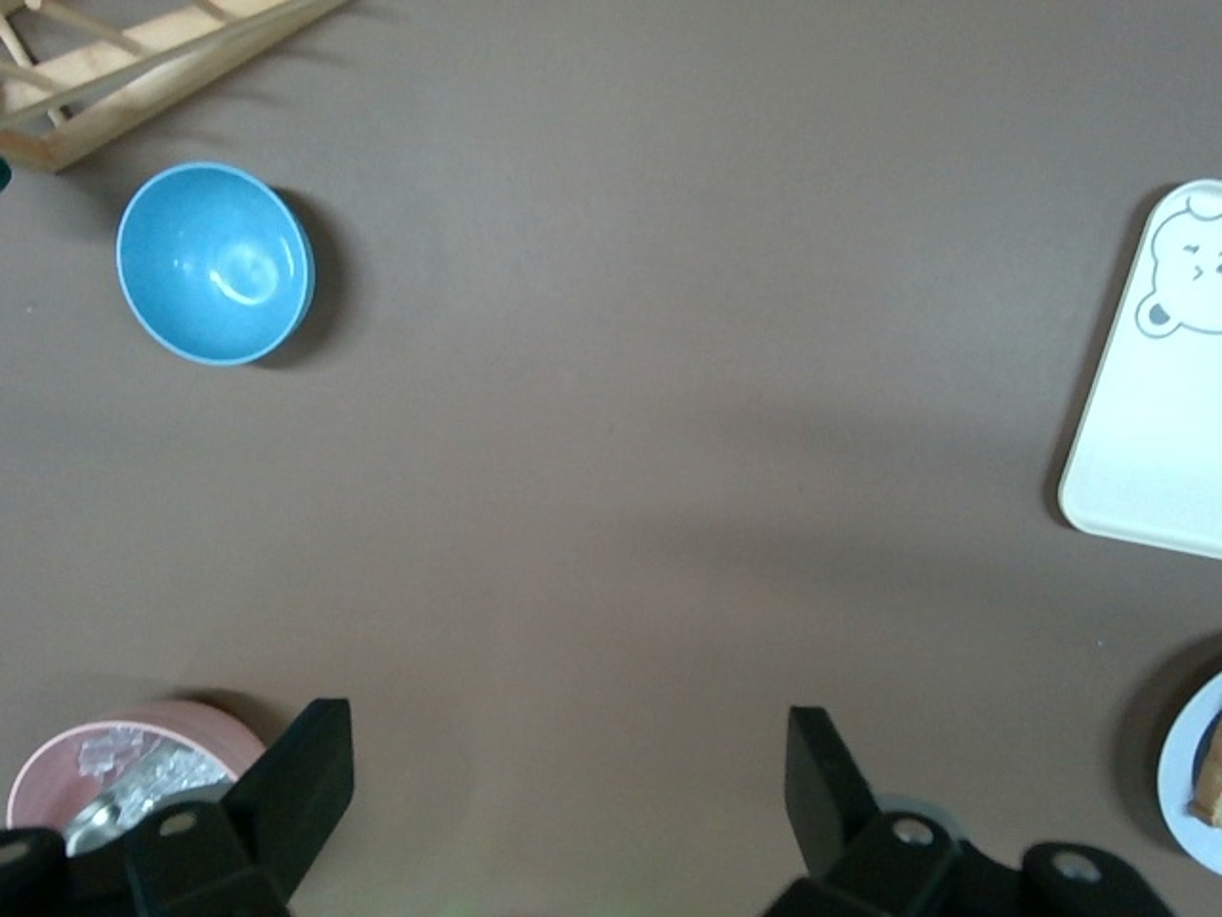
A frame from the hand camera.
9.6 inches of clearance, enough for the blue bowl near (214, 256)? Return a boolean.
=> true
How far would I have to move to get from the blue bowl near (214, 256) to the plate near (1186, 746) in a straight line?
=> around 33.2 inches
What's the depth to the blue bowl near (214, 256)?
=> around 21.2 inches
